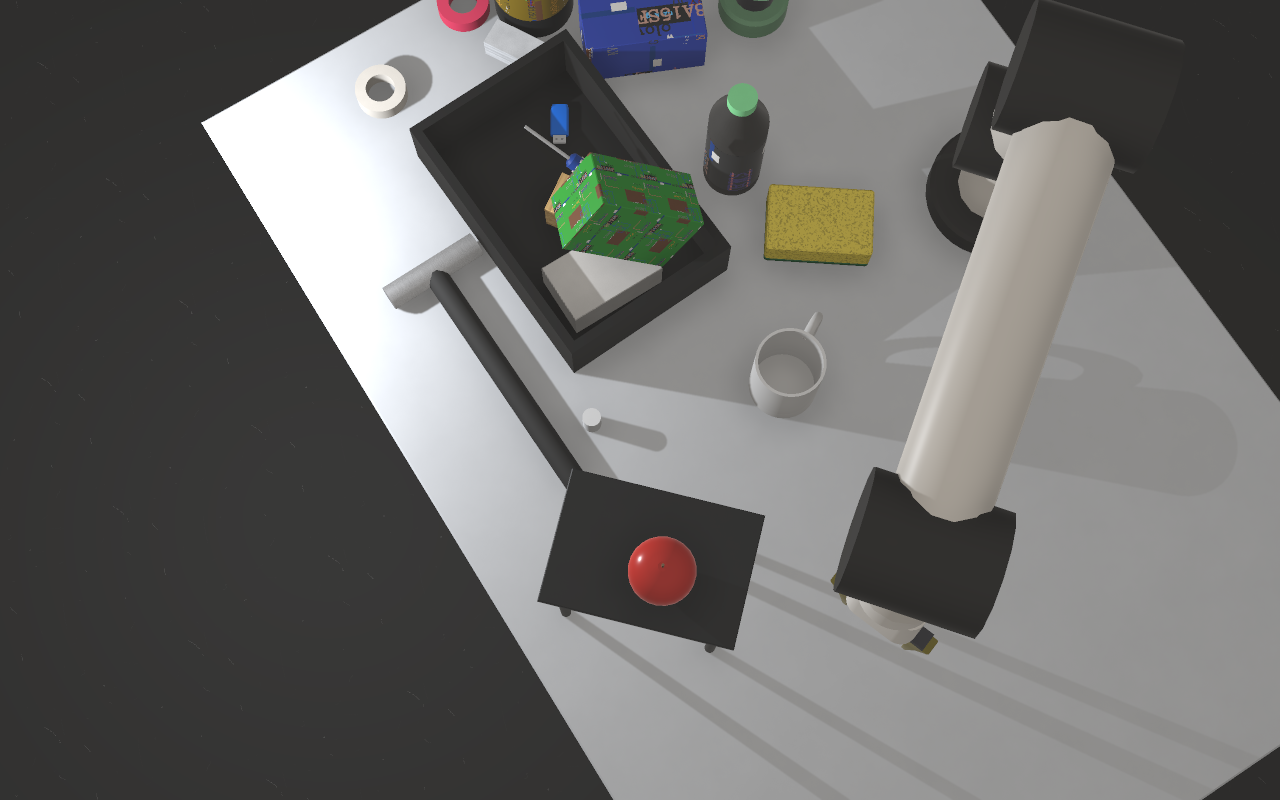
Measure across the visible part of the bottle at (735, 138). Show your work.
Physical span ≈ 5.9 cm
Edge pixels: (707, 134), (765, 144)
Apparent span = √((765 − 707)² + (144 − 134)²) = 59 px
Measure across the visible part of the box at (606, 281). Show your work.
Physical span ≈ 6.3 cm
Edge pixels: (590, 254), (621, 305)
Apparent span = √((621 − 590)² + (305 − 254)²) = 60 px
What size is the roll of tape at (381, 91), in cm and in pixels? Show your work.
Physical span ≈ 5.3 cm
Edge pixels: (358, 100), (404, 83)
Apparent span = √((404 − 358)² + (100 − 83)²) = 49 px
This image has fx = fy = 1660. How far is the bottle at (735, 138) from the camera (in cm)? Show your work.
Distance from the camera = focal length × physical span ÷ apparent span = 1660 × 5.9 ÷ 59 = 166.0 cm
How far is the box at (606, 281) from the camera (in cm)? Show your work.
Distance from the camera = focal length × physical span ÷ apparent span = 1660 × 6.3 ÷ 60 = 174.3 cm
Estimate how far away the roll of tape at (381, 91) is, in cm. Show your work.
Distance from the camera = focal length × physical span ÷ apparent span = 1660 × 5.3 ÷ 49 = 179.6 cm
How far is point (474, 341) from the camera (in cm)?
173.8
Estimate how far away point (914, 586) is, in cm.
129.4
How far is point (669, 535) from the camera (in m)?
1.56
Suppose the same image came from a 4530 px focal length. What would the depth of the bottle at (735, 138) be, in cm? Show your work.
Distance from the camera = focal length × physical span ÷ apparent span = 4530 × 5.9 ÷ 59 = 453.0 cm
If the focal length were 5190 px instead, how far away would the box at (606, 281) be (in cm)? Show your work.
Distance from the camera = focal length × physical span ÷ apparent span = 5190 × 6.3 ÷ 60 = 545.0 cm
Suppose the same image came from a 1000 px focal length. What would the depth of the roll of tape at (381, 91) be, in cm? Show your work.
Distance from the camera = focal length × physical span ÷ apparent span = 1000 × 5.3 ÷ 49 = 108.2 cm
